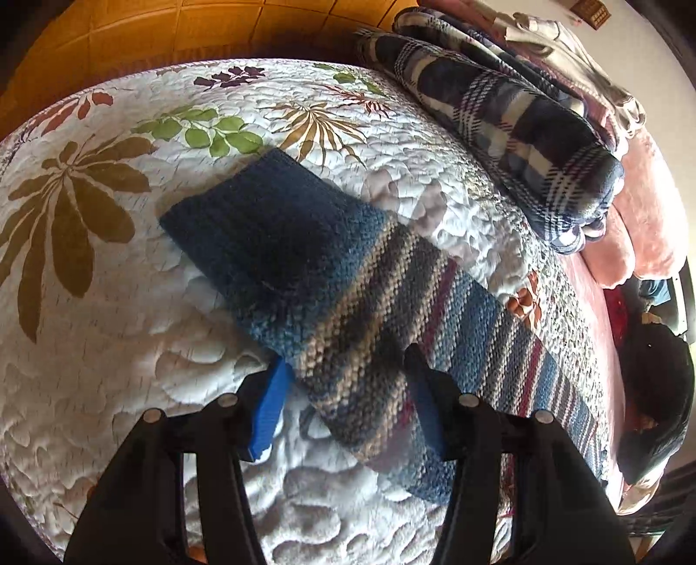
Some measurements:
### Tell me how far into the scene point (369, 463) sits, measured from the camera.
about 4.1 inches

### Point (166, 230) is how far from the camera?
about 4.2 inches

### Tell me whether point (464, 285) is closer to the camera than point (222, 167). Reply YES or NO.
NO

